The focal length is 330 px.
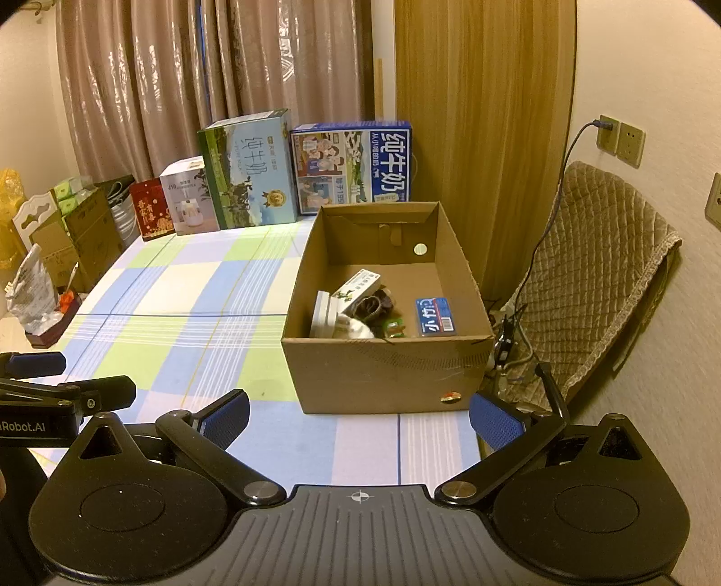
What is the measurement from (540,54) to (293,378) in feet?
3.116

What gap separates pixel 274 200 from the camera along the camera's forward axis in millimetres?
766

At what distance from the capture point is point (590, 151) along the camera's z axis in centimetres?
65.7

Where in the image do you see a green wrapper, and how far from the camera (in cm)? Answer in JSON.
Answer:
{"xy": [393, 327], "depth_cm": 50.1}

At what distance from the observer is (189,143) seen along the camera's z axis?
1443 millimetres

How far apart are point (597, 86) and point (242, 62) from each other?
1.462 meters

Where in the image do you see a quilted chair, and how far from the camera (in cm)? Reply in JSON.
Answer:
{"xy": [598, 280], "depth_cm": 62.0}

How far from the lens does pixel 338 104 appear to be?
55.49 inches

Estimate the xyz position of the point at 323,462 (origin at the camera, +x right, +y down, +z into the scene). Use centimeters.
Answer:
(-4.1, 17.0, 35.6)

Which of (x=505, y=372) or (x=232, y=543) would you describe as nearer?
(x=232, y=543)

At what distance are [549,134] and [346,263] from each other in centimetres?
69.7

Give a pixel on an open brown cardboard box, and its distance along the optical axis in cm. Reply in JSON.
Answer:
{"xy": [384, 369], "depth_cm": 34.4}

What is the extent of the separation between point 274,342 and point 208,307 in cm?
17.2

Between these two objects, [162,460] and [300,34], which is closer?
[162,460]

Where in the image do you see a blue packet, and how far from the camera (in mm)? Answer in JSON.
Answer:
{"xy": [432, 317], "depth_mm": 482}

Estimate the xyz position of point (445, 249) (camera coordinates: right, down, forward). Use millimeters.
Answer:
(141, -103, 531)

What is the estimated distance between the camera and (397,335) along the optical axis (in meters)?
0.494

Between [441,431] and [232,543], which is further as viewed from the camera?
[441,431]

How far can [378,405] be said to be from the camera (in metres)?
0.388

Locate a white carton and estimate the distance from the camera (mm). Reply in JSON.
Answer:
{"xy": [358, 286], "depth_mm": 557}

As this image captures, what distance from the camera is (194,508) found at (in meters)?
0.047

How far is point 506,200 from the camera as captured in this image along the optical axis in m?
0.889

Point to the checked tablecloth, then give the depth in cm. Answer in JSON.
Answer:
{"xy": [180, 315], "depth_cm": 56.8}
